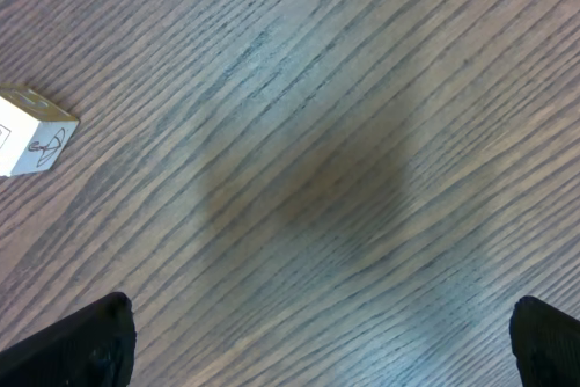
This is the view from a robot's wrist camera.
how much further does the gripper need to advance to be level with the cube
Report lengths in centimeters. Digits only.
=> 8.0
What planar move lines the claw up with the cube, no forward motion in centimeters? Digits only. Count left and up as positive.
=> 13.4, 2.3
